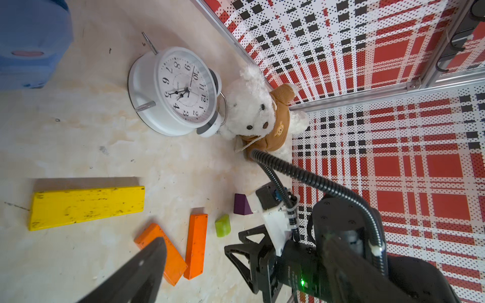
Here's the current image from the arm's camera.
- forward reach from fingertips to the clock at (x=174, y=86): 17.4 cm
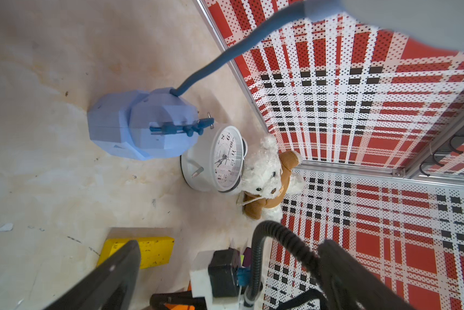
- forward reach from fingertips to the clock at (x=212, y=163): 15.6 cm
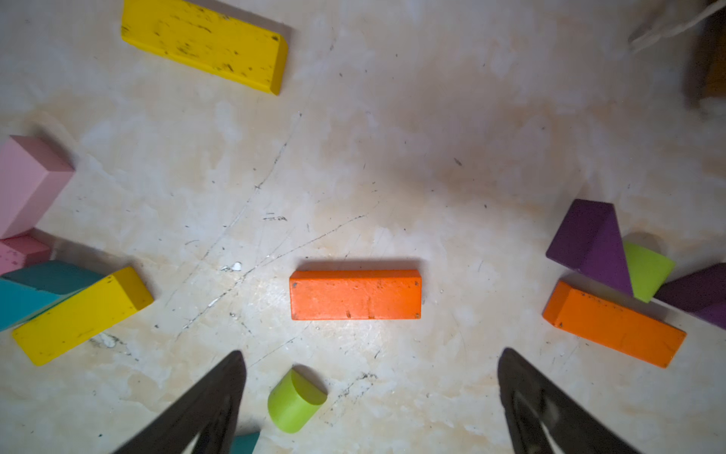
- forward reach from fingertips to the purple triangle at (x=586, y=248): 7.7 cm
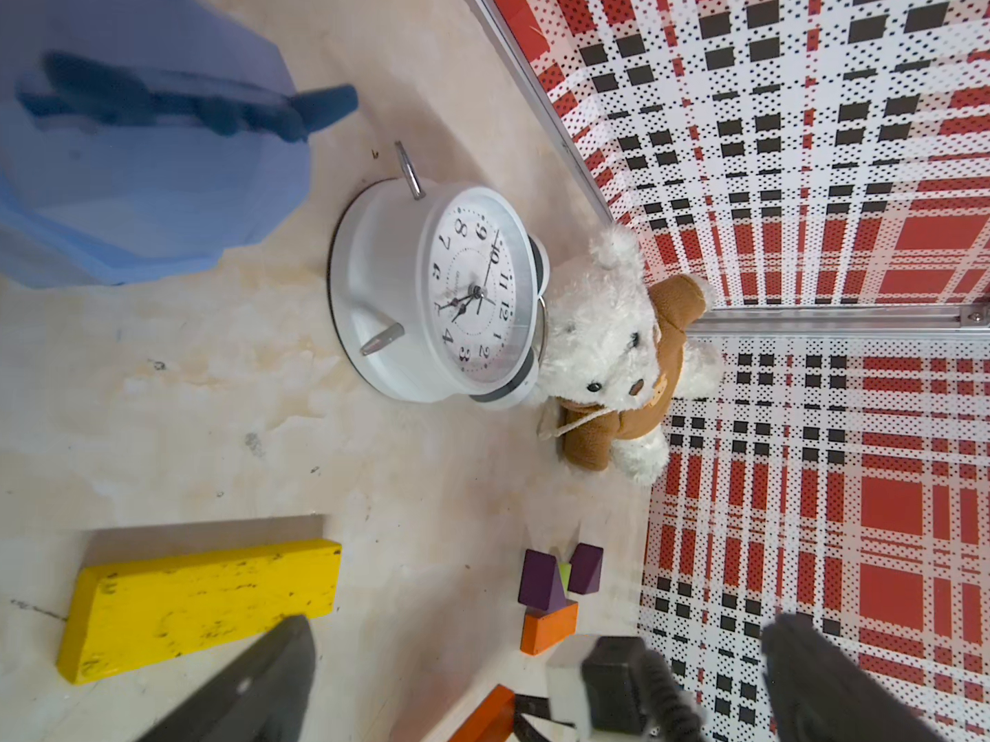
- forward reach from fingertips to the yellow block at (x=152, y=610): 4.1 cm
